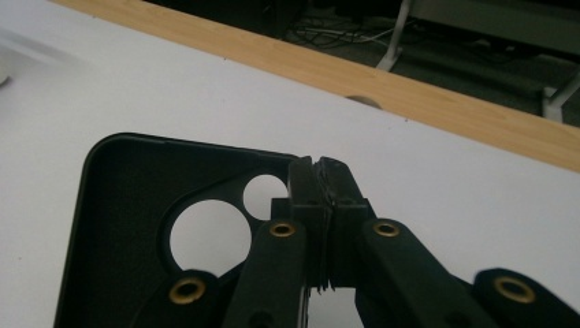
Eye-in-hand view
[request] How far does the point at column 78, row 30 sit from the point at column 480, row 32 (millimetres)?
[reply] They're about 1522mm apart.
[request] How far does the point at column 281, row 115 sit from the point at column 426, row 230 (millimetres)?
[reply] They're about 150mm apart.
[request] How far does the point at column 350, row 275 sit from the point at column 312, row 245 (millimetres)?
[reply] They're about 13mm apart.
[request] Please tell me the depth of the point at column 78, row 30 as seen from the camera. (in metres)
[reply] Roughly 0.354m from the viewpoint.
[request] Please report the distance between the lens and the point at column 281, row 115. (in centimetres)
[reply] Depth: 26.9cm.
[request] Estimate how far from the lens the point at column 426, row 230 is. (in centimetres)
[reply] Approximately 19.9cm.
